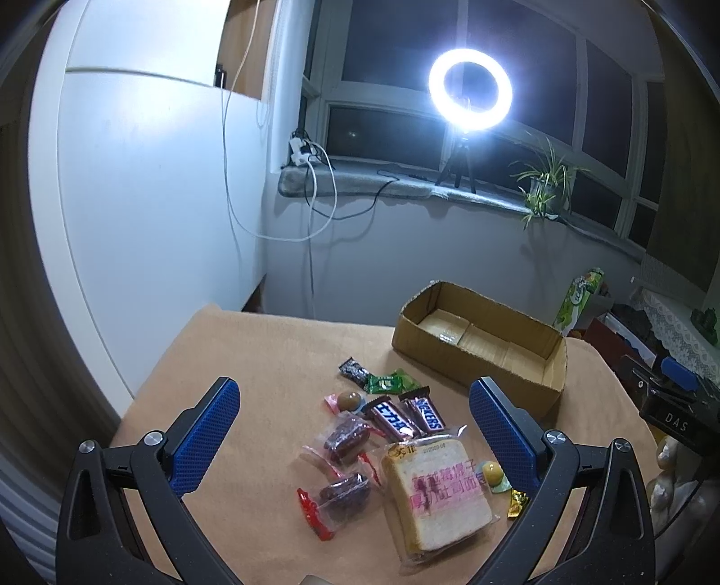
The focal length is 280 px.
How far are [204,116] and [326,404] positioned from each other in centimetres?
48.2

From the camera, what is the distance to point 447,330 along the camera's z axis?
0.453m

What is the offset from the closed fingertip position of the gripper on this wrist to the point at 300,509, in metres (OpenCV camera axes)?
(-0.050, 0.157, 0.065)

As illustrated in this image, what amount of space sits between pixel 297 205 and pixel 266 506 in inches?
28.44

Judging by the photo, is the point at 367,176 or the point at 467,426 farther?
the point at 367,176

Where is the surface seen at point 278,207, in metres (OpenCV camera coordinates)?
(-0.221, -0.265, 0.748)

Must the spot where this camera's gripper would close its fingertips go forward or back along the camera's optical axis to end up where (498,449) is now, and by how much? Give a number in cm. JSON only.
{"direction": "back", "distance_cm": 5.6}

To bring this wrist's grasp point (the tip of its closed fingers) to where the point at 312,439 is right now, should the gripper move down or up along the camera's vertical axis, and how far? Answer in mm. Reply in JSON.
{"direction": "down", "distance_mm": 115}

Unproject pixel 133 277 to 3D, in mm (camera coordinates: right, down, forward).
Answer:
(-275, -26, 262)

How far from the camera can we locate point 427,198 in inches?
28.50

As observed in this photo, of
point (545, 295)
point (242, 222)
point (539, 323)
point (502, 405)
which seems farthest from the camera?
point (545, 295)

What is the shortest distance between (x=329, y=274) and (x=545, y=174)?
0.774m

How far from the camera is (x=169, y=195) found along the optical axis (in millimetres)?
309

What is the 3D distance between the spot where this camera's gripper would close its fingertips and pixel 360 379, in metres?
0.223

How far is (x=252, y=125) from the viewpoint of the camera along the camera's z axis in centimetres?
52.6

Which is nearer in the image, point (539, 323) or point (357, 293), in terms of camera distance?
point (539, 323)

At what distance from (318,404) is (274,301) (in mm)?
656

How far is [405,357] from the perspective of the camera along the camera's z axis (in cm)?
39.6

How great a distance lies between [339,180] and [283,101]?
0.325 meters

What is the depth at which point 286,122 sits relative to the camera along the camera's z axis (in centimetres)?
74.2

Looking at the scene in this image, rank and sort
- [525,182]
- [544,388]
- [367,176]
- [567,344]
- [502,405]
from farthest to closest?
[525,182]
[367,176]
[567,344]
[544,388]
[502,405]

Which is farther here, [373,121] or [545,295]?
[373,121]

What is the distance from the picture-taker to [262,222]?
2.439ft

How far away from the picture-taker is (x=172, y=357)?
0.330 m

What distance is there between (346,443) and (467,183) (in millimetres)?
836

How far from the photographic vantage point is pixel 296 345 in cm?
39.4

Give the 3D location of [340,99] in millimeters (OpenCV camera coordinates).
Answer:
(-77, -1029, 1160)
